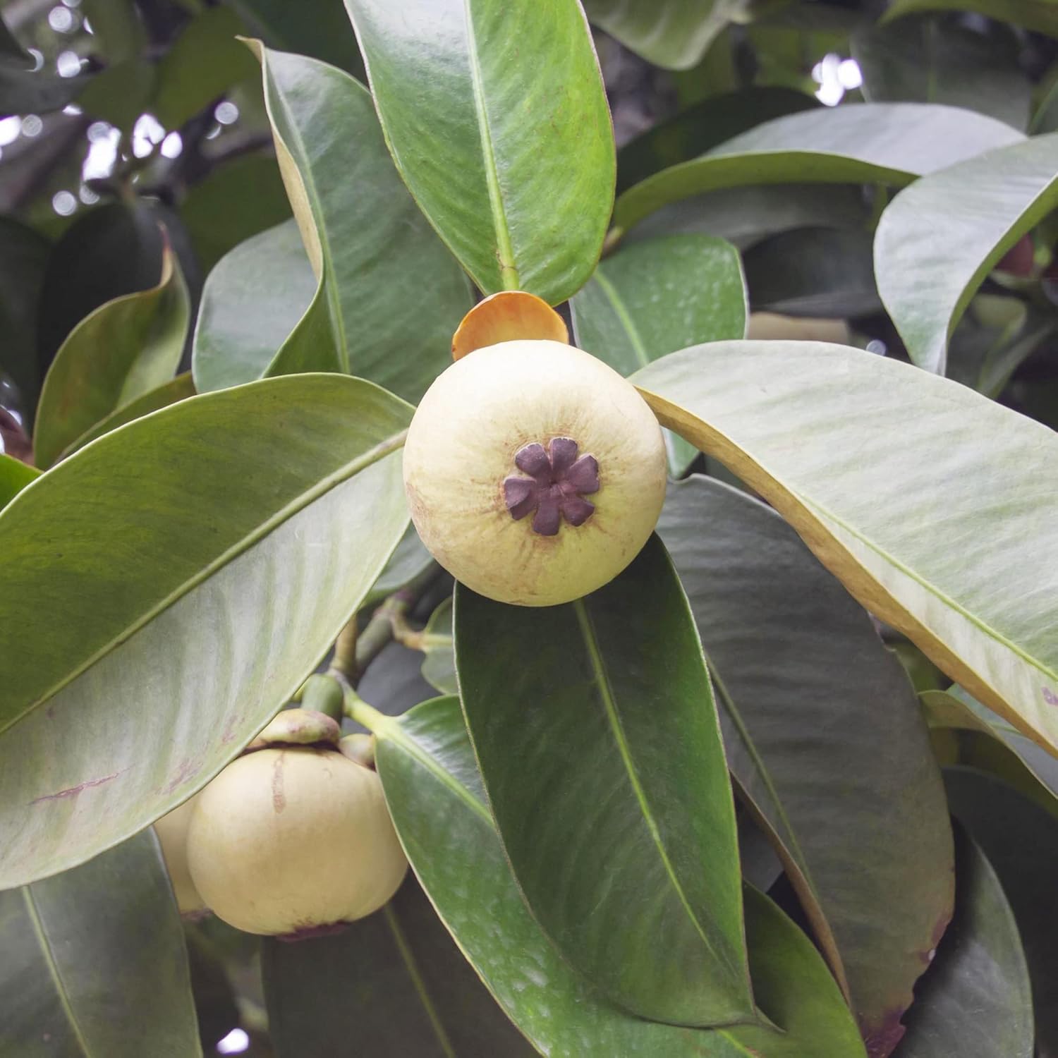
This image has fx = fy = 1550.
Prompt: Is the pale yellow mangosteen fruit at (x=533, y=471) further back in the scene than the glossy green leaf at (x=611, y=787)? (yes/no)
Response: No.

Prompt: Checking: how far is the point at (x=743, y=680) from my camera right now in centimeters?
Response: 42.8 cm.

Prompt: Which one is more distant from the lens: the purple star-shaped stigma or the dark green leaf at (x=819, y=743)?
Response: The dark green leaf.

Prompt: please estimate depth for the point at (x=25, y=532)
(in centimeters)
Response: 34.2 cm.

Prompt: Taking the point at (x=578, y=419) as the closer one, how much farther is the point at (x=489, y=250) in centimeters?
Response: 6.2 cm.

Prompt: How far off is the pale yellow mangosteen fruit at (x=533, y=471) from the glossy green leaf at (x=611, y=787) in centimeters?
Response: 9.3 cm.

